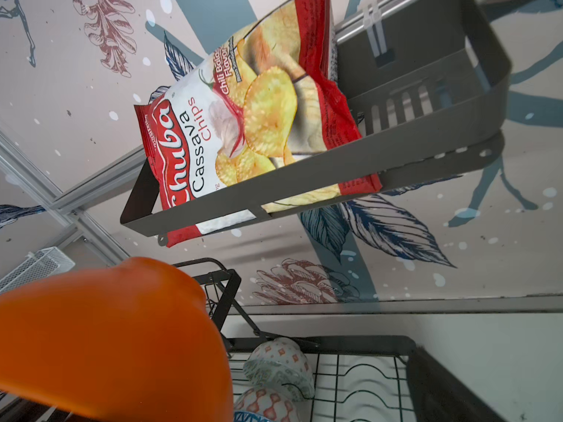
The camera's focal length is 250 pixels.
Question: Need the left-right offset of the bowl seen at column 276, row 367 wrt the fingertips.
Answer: 0.8 centimetres to the left

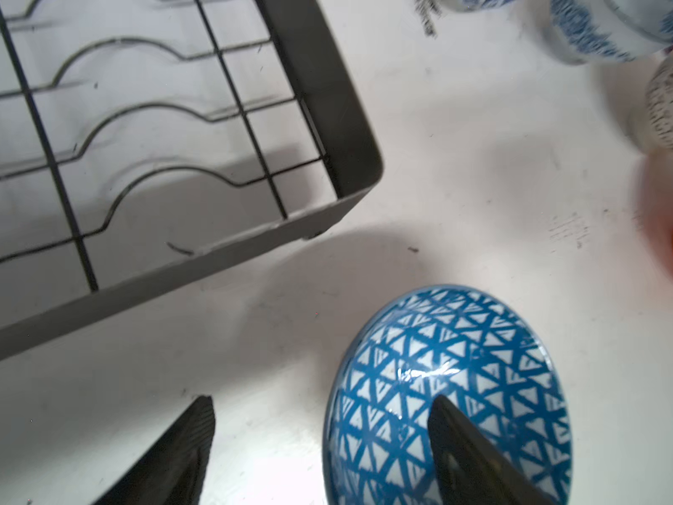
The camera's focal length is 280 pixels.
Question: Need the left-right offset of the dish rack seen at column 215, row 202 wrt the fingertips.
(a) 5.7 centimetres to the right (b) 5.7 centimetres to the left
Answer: b

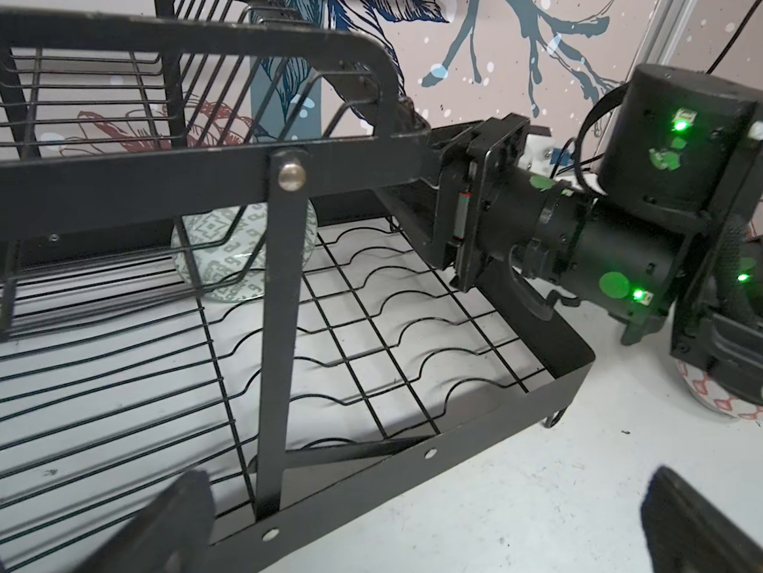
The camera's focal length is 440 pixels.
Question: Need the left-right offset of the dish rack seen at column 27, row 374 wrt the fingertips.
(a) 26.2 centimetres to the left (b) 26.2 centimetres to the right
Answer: a

